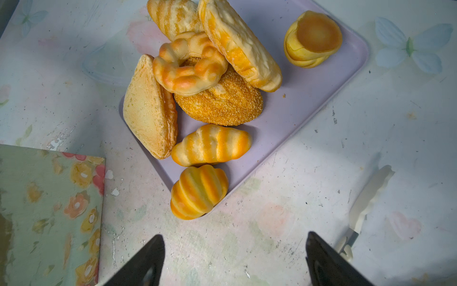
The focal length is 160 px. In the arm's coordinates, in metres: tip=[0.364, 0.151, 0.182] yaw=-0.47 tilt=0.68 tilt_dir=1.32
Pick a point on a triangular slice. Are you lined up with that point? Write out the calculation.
Triangular slice: at (150, 108)
Spot straight below the gripper: (248, 204)
Error right in the image ≈ -0.148 m
Error up in the image ≈ 0.138 m
Image right, in the arm's axes = (cos(yaw), sin(yaw)) = (cos(-0.47), sin(-0.47)) = (0.892, -0.453)
Image up, in the arm's axes = (-sin(yaw), cos(yaw)) = (0.453, 0.892)
Move = error right × image right + error up × image up = -0.148 × (0.892, -0.453) + 0.138 × (0.453, 0.892) = (-0.070, 0.190) m
Target = tip + move = (0.364, 0.151) + (-0.070, 0.190) = (0.294, 0.341) m
Distance to move = √((-0.070)² + 0.190²) = 0.202 m
Lined up (within 0.02 m)? 0.202 ≥ 0.02, so no
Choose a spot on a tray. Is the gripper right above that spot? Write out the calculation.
Tray: at (310, 86)
Spot straight below the gripper: (248, 204)
Error right in the image ≈ 0.105 m
Error up in the image ≈ 0.177 m
Image right, in the arm's axes = (cos(yaw), sin(yaw)) = (cos(-0.47), sin(-0.47)) = (0.892, -0.453)
Image up, in the arm's axes = (-sin(yaw), cos(yaw)) = (0.453, 0.892)
Move = error right × image right + error up × image up = 0.105 × (0.892, -0.453) + 0.177 × (0.453, 0.892) = (0.174, 0.110) m
Target = tip + move = (0.364, 0.151) + (0.174, 0.110) = (0.538, 0.261) m
Distance to move = √(0.174² + 0.110²) = 0.206 m
Lined up (within 0.02 m)? 0.206 ≥ 0.02, so no
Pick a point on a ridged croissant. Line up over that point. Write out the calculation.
Ridged croissant: at (216, 144)
Spot straight below the gripper: (248, 204)
Error right in the image ≈ -0.043 m
Error up in the image ≈ 0.085 m
Image right, in the arm's axes = (cos(yaw), sin(yaw)) = (cos(-0.47), sin(-0.47)) = (0.892, -0.453)
Image up, in the arm's axes = (-sin(yaw), cos(yaw)) = (0.453, 0.892)
Move = error right × image right + error up × image up = -0.043 × (0.892, -0.453) + 0.085 × (0.453, 0.892) = (0.000, 0.095) m
Target = tip + move = (0.364, 0.151) + (0.000, 0.095) = (0.364, 0.246) m
Distance to move = √(0.000² + 0.095²) = 0.095 m
Lined up before moving (within 0.02 m)? 0.095 ≥ 0.02, so no
